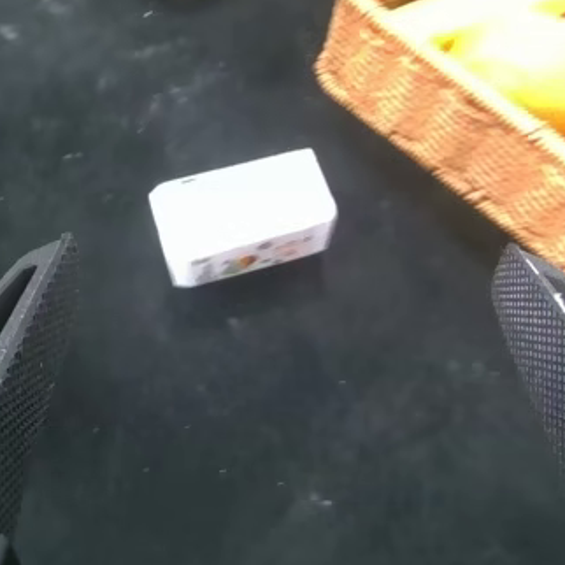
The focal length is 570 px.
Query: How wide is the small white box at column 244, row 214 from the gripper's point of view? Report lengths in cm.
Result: 5.3 centimetres
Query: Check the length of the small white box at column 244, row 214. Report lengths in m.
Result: 0.084 metres
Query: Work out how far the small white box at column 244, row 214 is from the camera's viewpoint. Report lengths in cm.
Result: 26.9 centimetres
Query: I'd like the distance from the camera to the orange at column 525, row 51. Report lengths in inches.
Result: 10.7 inches
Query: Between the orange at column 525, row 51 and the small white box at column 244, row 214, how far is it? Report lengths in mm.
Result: 157 millimetres
